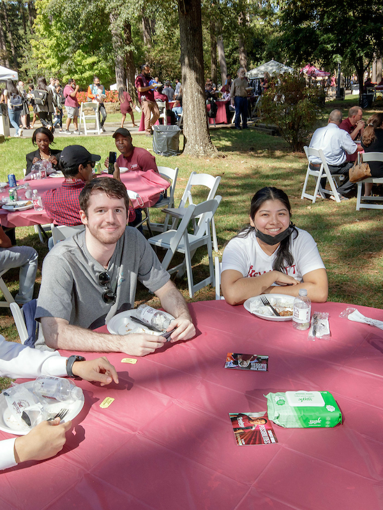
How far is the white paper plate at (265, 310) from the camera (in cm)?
245.1
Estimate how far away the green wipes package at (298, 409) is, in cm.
156.9
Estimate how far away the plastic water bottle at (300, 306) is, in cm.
220.7
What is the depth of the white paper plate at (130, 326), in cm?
223.6
